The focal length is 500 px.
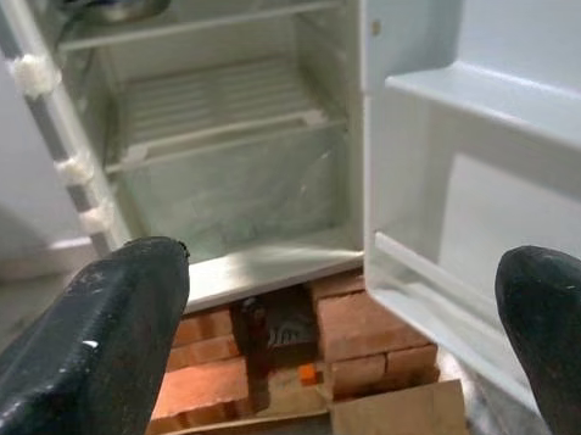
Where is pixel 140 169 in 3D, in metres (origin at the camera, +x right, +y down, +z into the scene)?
(-0.221, -0.070, 0.736)

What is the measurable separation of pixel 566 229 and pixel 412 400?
44.9 cm

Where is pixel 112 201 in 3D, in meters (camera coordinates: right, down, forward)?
(-0.252, -0.022, 0.706)

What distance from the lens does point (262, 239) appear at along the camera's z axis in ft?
2.869

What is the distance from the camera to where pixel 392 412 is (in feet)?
2.623

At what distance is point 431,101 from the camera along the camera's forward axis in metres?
0.485

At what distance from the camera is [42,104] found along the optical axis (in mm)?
560

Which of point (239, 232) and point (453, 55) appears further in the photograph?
point (239, 232)

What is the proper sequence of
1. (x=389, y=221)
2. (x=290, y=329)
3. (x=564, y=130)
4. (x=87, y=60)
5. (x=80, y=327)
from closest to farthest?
(x=80, y=327) < (x=564, y=130) < (x=389, y=221) < (x=87, y=60) < (x=290, y=329)

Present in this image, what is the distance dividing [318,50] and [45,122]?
44.5 centimetres

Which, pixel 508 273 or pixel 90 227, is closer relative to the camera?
pixel 508 273

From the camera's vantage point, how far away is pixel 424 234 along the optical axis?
2.077 ft

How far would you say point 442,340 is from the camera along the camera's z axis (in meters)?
0.626

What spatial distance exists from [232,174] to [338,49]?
0.255 m

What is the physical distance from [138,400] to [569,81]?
0.460m

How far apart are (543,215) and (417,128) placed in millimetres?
160

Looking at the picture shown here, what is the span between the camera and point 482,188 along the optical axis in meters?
0.547

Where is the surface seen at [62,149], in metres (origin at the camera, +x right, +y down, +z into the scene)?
(-0.271, -0.081, 0.595)

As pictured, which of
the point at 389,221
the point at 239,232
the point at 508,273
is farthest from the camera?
the point at 239,232

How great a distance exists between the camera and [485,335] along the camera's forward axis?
58.8 centimetres

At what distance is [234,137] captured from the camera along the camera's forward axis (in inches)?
29.40

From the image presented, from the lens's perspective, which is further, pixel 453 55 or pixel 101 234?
pixel 101 234

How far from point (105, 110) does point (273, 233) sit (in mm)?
338
